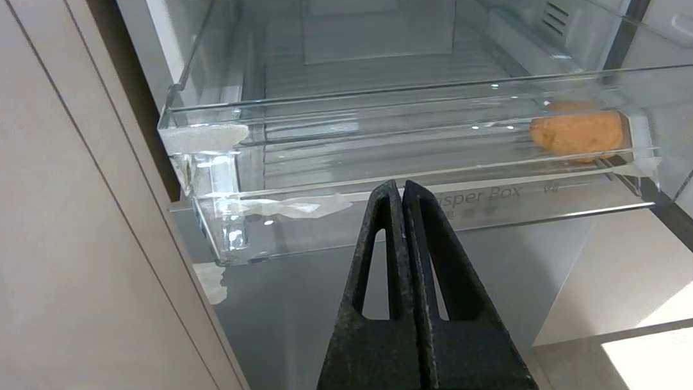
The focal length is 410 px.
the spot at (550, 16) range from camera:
21.7 inches
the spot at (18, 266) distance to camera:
26.0 inches
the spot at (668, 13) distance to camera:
14.3 inches
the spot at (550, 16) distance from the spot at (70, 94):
24.6 inches
